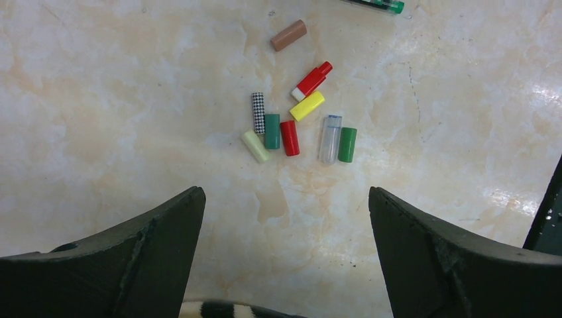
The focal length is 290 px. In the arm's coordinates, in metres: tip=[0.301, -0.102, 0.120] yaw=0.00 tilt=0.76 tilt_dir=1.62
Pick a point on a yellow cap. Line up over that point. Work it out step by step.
Yellow cap: pixel (315, 99)
Where the gripper would land: (292, 166)
Error right in the picture ~ 0.020 m
Error up in the picture ~ 0.059 m
Picture right, in the arm's axes = (cos(yaw), sin(yaw)) = (cos(0.00), sin(0.00)) = (1.000, 0.000)
Picture up, in the arm's axes = (-sin(yaw), cos(yaw)) = (0.000, 1.000)
Move = error right * picture right + error up * picture up = 0.020 * (1.000, 0.000) + 0.059 * (0.000, 1.000) = (0.020, 0.059) m
Target = tip + move = (0.301, -0.102) + (0.020, 0.059) = (0.321, -0.043) m
Distance to move = sqrt(0.020**2 + 0.059**2) = 0.062 m
Lined up before moving (within 0.02 m)? 0.062 >= 0.02, so no
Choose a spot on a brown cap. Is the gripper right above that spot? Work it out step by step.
Brown cap: pixel (295, 30)
Where the gripper would land: (292, 166)
Error right in the picture ~ 0.003 m
Error up in the picture ~ 0.116 m
Picture right, in the arm's axes = (cos(yaw), sin(yaw)) = (cos(0.00), sin(0.00)) = (1.000, 0.000)
Picture up, in the arm's axes = (-sin(yaw), cos(yaw)) = (0.000, 1.000)
Move = error right * picture right + error up * picture up = 0.003 * (1.000, 0.000) + 0.116 * (0.000, 1.000) = (0.003, 0.116) m
Target = tip + move = (0.301, -0.102) + (0.003, 0.116) = (0.304, 0.014) m
Distance to move = sqrt(0.003**2 + 0.116**2) = 0.116 m
Lined up (within 0.02 m)? 0.116 >= 0.02, so no
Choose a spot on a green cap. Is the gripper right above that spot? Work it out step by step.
Green cap: pixel (348, 136)
Where the gripper would land: (292, 166)
Error right in the picture ~ 0.049 m
Error up in the picture ~ 0.028 m
Picture right, in the arm's axes = (cos(yaw), sin(yaw)) = (cos(0.00), sin(0.00)) = (1.000, 0.000)
Picture up, in the arm's axes = (-sin(yaw), cos(yaw)) = (0.000, 1.000)
Move = error right * picture right + error up * picture up = 0.049 * (1.000, 0.000) + 0.028 * (0.000, 1.000) = (0.049, 0.028) m
Target = tip + move = (0.301, -0.102) + (0.049, 0.028) = (0.350, -0.074) m
Distance to move = sqrt(0.049**2 + 0.028**2) = 0.056 m
Lined up (within 0.02 m)? 0.056 >= 0.02, so no
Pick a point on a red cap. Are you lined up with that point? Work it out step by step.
Red cap: pixel (287, 126)
Where the gripper would land: (292, 166)
Error right in the picture ~ -0.003 m
Error up in the picture ~ 0.036 m
Picture right, in the arm's axes = (cos(yaw), sin(yaw)) = (cos(0.00), sin(0.00)) = (1.000, 0.000)
Picture up, in the arm's axes = (-sin(yaw), cos(yaw)) = (0.000, 1.000)
Move = error right * picture right + error up * picture up = -0.003 * (1.000, 0.000) + 0.036 * (0.000, 1.000) = (-0.003, 0.036) m
Target = tip + move = (0.301, -0.102) + (-0.003, 0.036) = (0.298, -0.066) m
Distance to move = sqrt((-0.003)**2 + 0.036**2) = 0.036 m
Lined up (within 0.02 m)? 0.036 >= 0.02, so no
